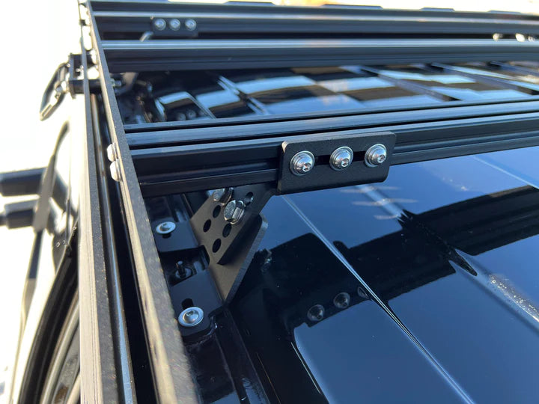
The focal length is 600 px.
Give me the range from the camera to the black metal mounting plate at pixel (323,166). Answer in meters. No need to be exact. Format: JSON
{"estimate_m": 0.53}
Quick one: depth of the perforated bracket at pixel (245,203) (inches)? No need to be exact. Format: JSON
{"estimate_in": 22}
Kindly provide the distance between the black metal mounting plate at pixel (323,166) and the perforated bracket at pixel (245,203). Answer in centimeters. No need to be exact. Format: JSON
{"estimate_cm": 8}
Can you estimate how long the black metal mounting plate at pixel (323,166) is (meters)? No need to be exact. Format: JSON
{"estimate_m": 0.10}
